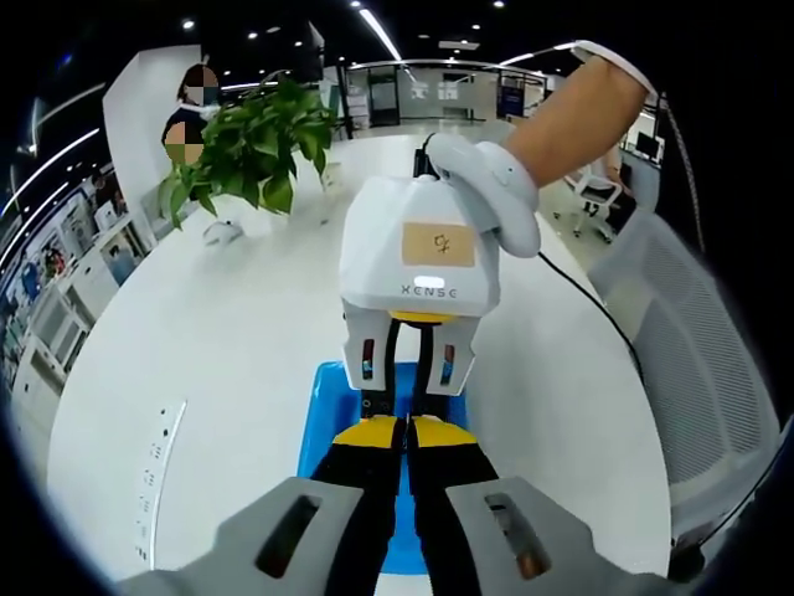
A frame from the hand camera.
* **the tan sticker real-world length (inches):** 1.0
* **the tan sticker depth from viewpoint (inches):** 3.4
